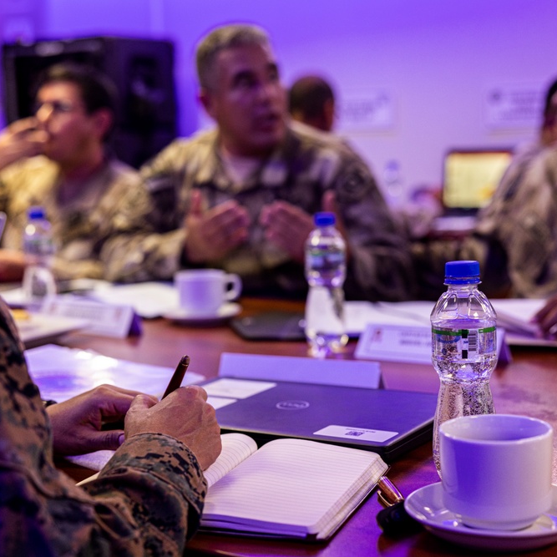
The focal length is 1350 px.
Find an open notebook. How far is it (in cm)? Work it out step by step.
Position in the image: (286, 486)
Opposite edges: (83, 481), (386, 471)
Span in pixels = sqrt((386 - 83)**2 + (481 - 471)**2) = 303 px
Physical span ~ 27.0 cm
Depth = focal length * physical span / span in pixels = 1350 * 27.0 / 303 = 120.3 cm
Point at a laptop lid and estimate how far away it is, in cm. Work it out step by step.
Position in the image: (325, 414)
Opposite edges: (208, 401), (432, 424)
Span in pixels = sqrt((432 - 208)**2 + (424 - 401)**2) = 225 px
Physical span ~ 23.0 cm
Depth = focal length * physical span / span in pixels = 1350 * 23.0 / 225 = 138.0 cm
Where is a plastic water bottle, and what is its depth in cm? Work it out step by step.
Position in the image: (463, 346)
Opposite edges: (438, 470), (466, 261)
Span in pixels = sqrt((466 - 438)**2 + (470 - 261)**2) = 211 px
Physical span ~ 20.1 cm
Depth = focal length * physical span / span in pixels = 1350 * 20.1 / 211 = 128.6 cm
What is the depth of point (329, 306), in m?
1.812
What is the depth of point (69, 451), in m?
1.308
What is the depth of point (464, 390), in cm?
126.6
